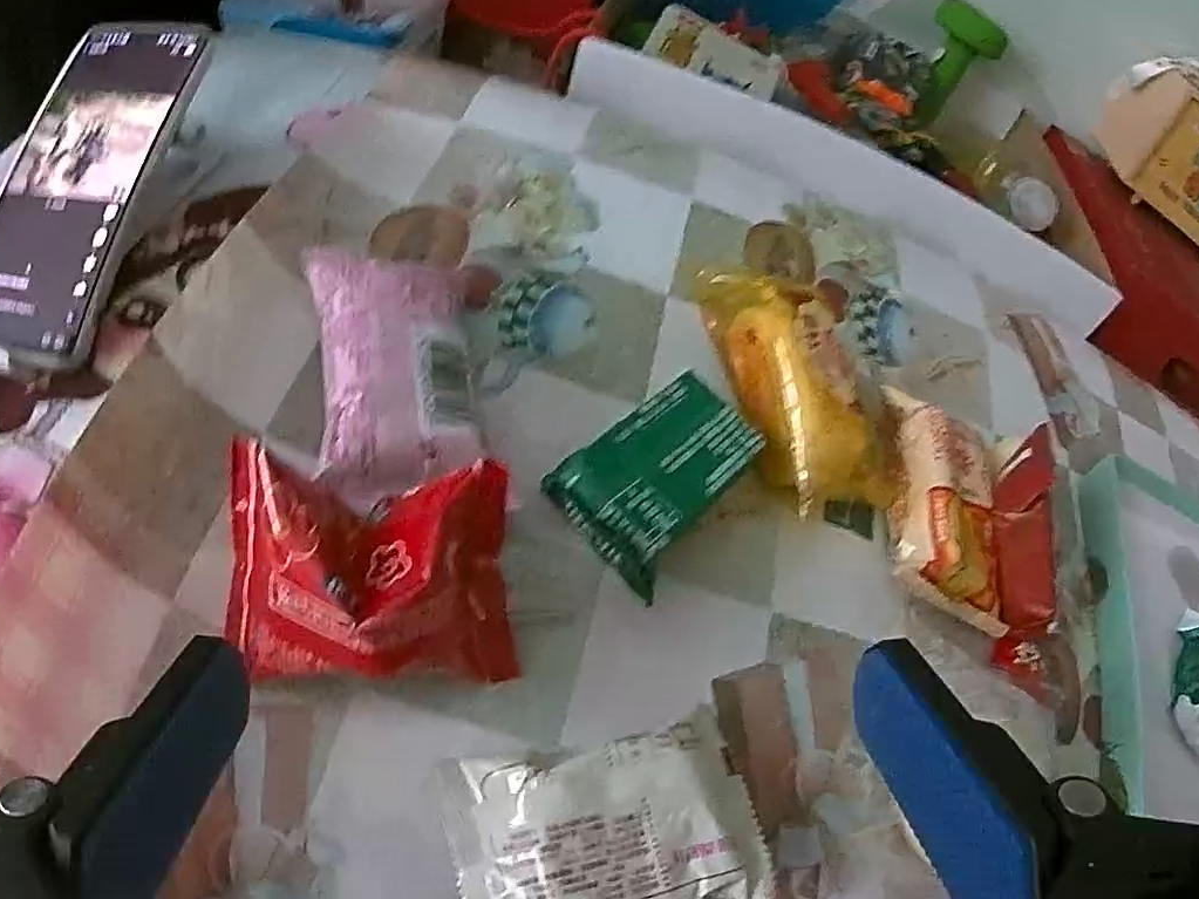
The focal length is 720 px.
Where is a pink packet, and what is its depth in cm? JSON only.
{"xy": [396, 366], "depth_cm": 21.7}
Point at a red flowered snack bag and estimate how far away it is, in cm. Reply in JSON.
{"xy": [403, 587], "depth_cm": 16.5}
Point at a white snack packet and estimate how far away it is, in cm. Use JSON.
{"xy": [638, 825], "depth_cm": 17.3}
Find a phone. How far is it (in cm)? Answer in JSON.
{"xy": [58, 233], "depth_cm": 22.7}
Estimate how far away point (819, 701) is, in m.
0.222
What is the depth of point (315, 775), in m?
0.179
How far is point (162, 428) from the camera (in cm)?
20.3
